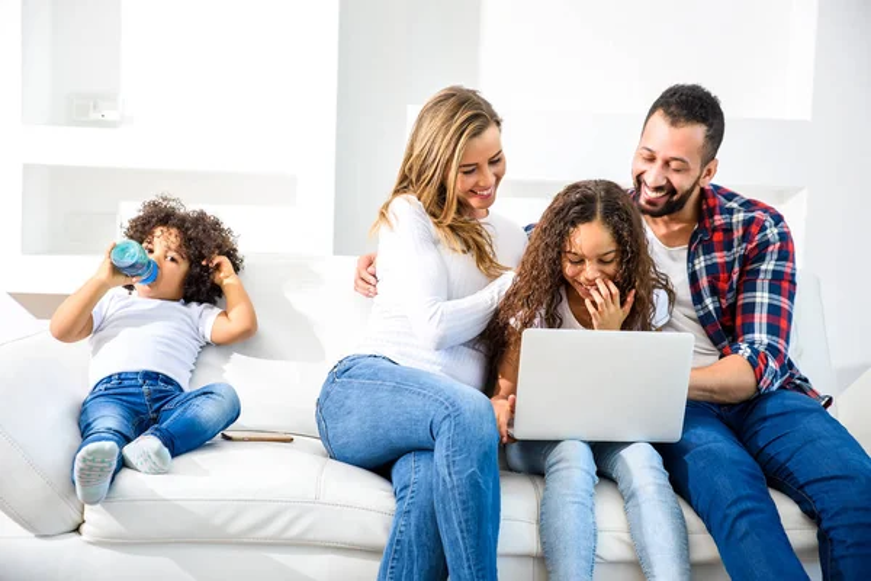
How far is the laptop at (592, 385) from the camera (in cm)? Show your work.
Opposite edges: (516, 384), (687, 388)
Real size: about 32.2 cm
Size in pixels = sqrt((687 - 516)^2 + (388 - 384)^2) = 171 px
Focal length: about 950 px
Distance = focal length * real size / size in pixels = 950 * 32.2 / 171 = 178.9 cm
